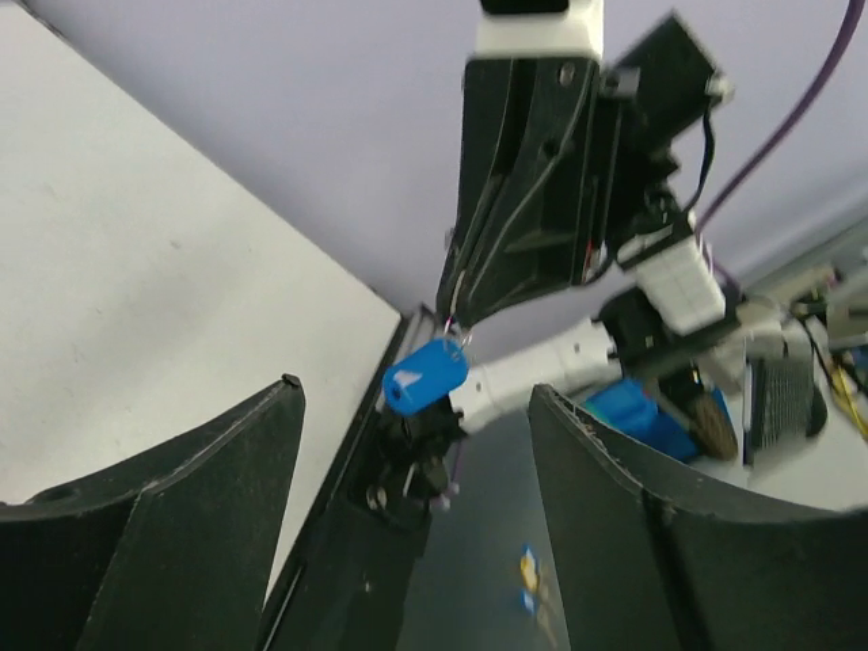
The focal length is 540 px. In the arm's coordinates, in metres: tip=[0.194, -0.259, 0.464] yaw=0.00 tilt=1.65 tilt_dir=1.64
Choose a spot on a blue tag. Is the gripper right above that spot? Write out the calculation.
Blue tag: at (436, 369)
Spot straight below the gripper: below the picture
Offset right in the picture ≈ 0.032 m
Offset up in the picture ≈ 0.048 m
Picture right, in the arm's axes = (cos(yaw), sin(yaw)) = (cos(0.00), sin(0.00)) = (1.000, 0.000)
Picture up, in the arm's axes = (-sin(yaw), cos(yaw)) = (0.000, 1.000)
Move = offset right · picture right + offset up · picture up = 0.032 · (1.000, 0.000) + 0.048 · (0.000, 1.000) = (0.032, 0.048) m
New position = tip + move = (0.194, -0.259) + (0.032, 0.048) = (0.226, -0.211) m
Distance to move = √(0.032² + 0.048²) = 0.058 m
Lined up (within 0.02 m)? 0.058 ≥ 0.02, so no
